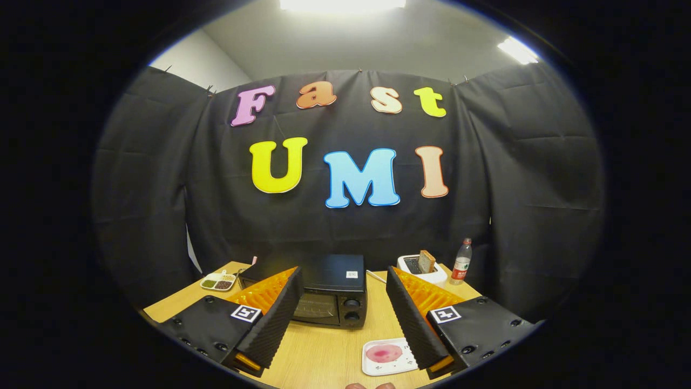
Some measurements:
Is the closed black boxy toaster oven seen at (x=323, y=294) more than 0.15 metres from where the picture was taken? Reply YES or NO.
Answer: YES
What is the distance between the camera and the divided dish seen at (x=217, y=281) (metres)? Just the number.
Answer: 0.491
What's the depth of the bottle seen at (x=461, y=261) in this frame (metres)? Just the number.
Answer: 0.505
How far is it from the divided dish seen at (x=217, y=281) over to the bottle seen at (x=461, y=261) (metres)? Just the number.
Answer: 1.003
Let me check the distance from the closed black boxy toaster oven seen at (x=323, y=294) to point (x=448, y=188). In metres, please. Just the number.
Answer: 0.806
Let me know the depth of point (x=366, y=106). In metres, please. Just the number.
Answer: 0.811
